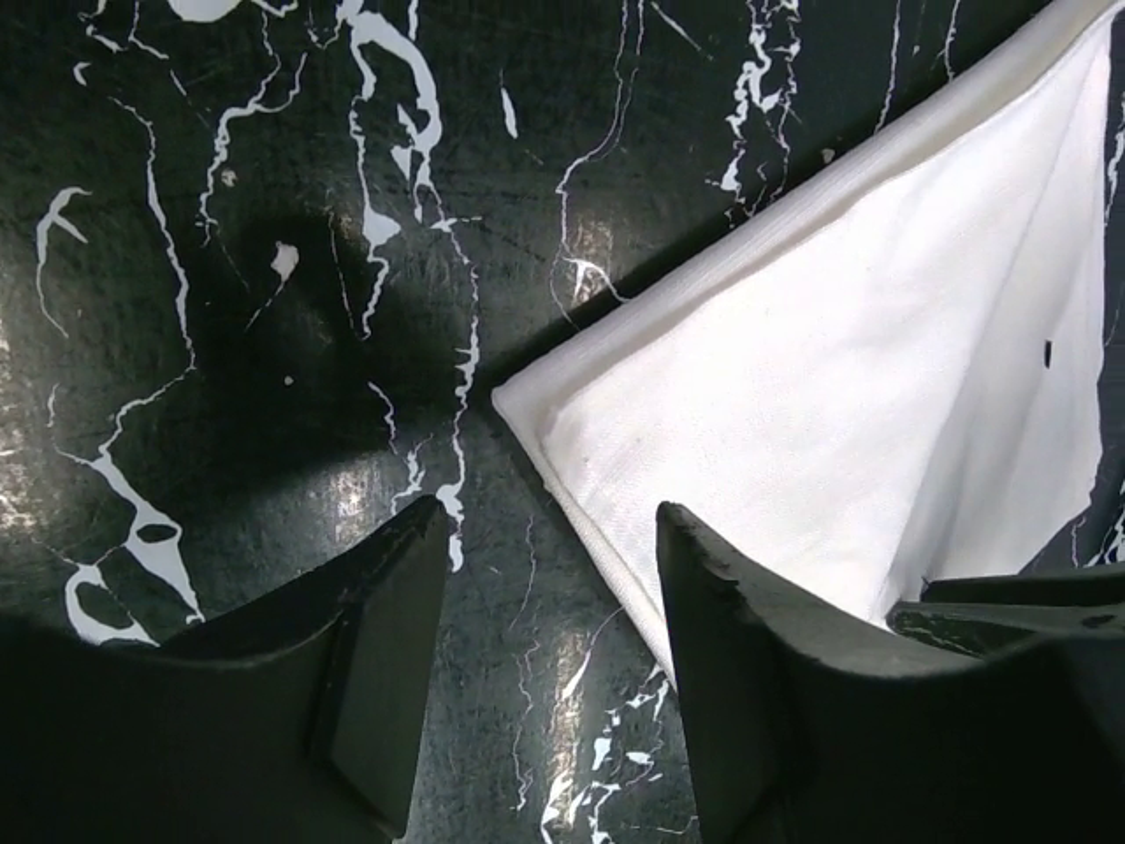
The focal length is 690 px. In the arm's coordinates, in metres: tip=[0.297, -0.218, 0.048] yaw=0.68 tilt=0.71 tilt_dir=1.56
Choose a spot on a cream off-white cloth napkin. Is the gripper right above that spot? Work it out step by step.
Cream off-white cloth napkin: pixel (834, 385)
Going straight down, the gripper lands at: (487, 458)
Gap right in the image ≈ 0.118 m
Gap up in the image ≈ 0.008 m
Image right, in the arm's axes = (cos(yaw), sin(yaw)) = (cos(0.68), sin(0.68)) = (0.778, 0.629)
Image up, in the arm's axes = (-sin(yaw), cos(yaw)) = (-0.629, 0.778)
Move = gap right × image right + gap up × image up = 0.118 × (0.778, 0.629) + 0.008 × (-0.629, 0.778) = (0.087, 0.080) m
New position = tip + move = (0.297, -0.218) + (0.087, 0.080) = (0.384, -0.138) m
Length of the move = √(0.087² + 0.080²) = 0.118 m
Lined up (within 0.02 m)? 0.118 ≥ 0.02, so no
